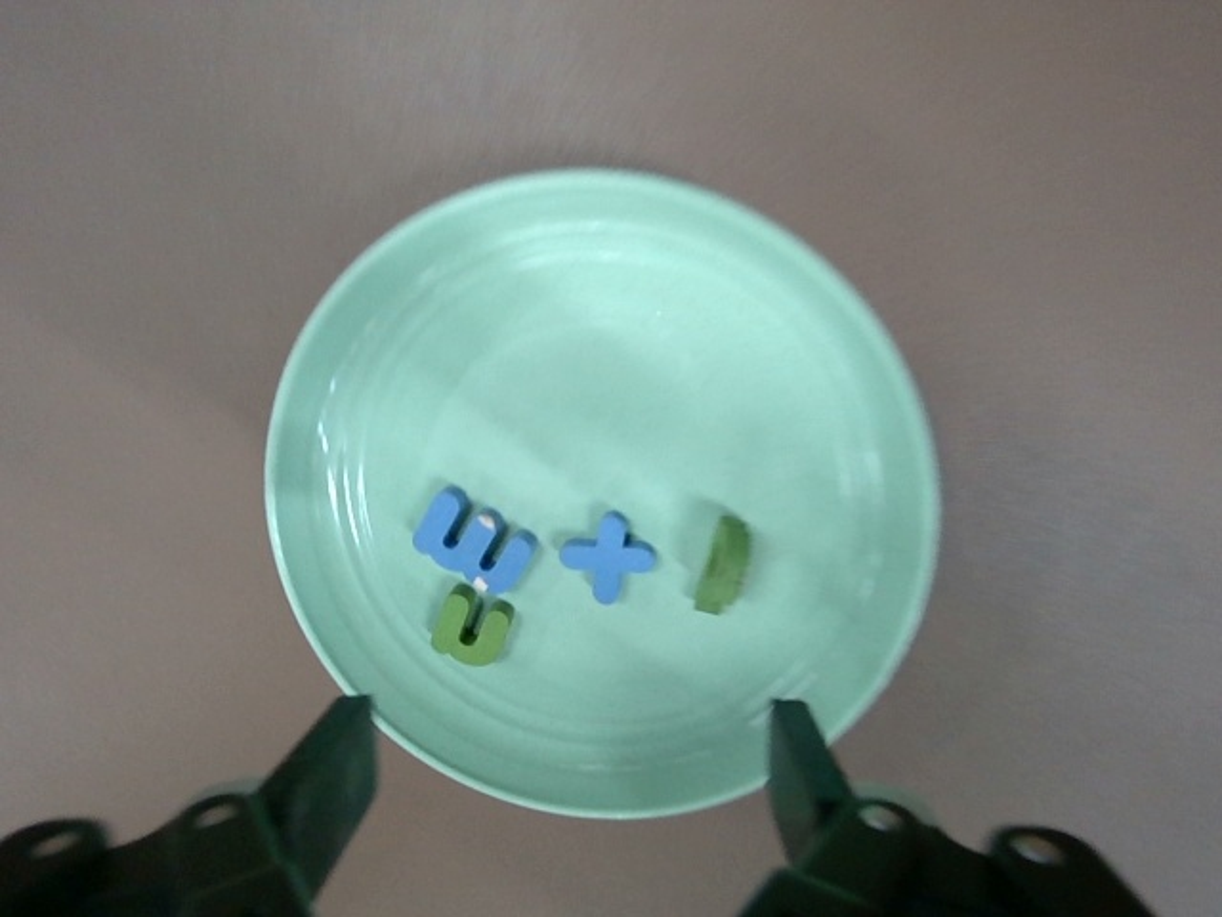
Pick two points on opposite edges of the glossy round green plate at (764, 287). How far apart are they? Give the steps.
Real size ≈ 20.0 cm
Opposite edges: (328, 668), (874, 316)
Size in pixels = √((874 - 328)² + (668 - 316)²) = 650 px
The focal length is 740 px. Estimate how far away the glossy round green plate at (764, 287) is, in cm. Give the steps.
Distance = focal length · real size / size in pixels = 740 · 20.0 / 650 = 22.8 cm
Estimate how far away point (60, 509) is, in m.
0.270
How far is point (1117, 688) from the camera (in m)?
0.244
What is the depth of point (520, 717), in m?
0.259
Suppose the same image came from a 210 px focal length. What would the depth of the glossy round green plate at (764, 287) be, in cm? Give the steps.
Distance = focal length · real size / size in pixels = 210 · 20.0 / 650 = 6.5 cm
